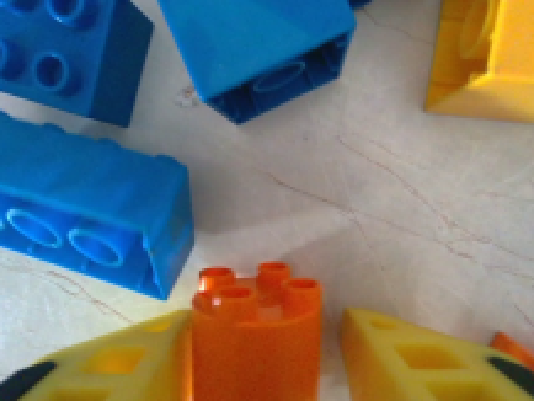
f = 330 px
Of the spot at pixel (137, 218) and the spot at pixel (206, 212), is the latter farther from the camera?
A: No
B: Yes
B
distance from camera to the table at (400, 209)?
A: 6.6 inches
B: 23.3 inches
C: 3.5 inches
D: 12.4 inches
C
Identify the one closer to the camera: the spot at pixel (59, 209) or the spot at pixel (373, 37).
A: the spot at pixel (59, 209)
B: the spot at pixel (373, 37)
A
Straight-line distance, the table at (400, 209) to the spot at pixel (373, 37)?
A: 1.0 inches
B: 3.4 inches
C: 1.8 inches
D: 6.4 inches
C
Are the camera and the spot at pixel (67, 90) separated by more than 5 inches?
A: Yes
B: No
B
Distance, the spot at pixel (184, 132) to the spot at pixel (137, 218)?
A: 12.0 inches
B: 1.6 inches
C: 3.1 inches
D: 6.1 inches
B
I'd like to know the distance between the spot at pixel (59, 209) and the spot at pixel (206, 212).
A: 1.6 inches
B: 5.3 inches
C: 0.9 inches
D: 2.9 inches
A
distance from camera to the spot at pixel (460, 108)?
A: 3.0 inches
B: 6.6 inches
A
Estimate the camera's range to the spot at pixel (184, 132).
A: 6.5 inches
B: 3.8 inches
B
